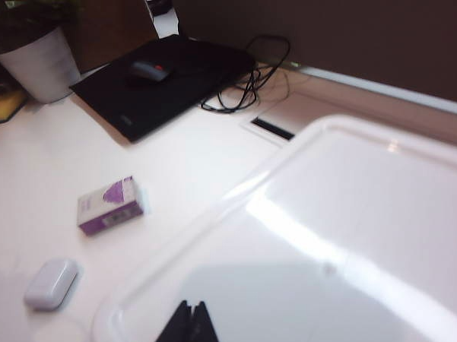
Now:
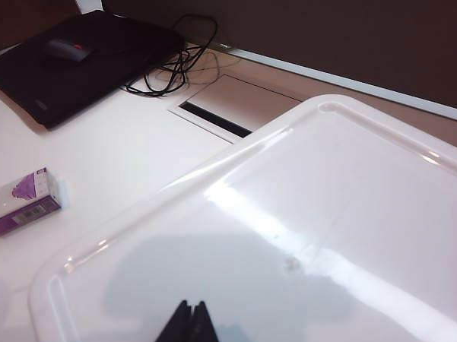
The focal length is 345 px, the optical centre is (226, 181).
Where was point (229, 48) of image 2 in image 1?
[300, 66]
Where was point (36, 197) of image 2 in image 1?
[123, 202]
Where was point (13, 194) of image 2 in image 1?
[103, 199]
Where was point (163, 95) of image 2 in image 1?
[236, 112]
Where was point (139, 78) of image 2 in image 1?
[212, 96]
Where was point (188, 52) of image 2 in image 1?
[260, 71]
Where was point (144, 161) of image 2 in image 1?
[217, 173]
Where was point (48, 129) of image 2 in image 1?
[131, 142]
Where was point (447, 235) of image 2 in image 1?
out of view
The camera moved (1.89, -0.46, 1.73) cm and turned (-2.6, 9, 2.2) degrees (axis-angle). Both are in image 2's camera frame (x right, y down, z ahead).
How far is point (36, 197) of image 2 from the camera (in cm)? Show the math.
Same point in image 1: (123, 202)
Lens distortion: small
With the camera's turn undone = (123, 202) rotated by (2.6, -9, -2.2) degrees = (61, 192)
Shift in x = 61 - 36 = 25 px
Pixels from centre = 61 - 226 = -165 px
Depth = (focal length · move right - pixels from centre · move ahead) / shift = (345 · 1.89 - (-165) · 1.73) / 25 = (652.05 - (-285.45)) / 25 = 937.5 / 25 = 37.5 cm
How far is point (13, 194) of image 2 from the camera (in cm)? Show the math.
Same point in image 1: (103, 199)
Lens distortion: small
With the camera's turn undone = (103, 199) rotated by (2.6, -9, -2.2) degrees = (39, 190)
Shift in x = 39 - 13 = 26 px
Pixels from centre = 39 - 226 = -187 px
Depth = (focal length · move right - pixels from centre · move ahead) / shift = (345 · 1.89 - (-187) · 1.73) / 26 = (652.05 - (-323.51)) / 26 = 975.56 / 26 = 37.5 cm
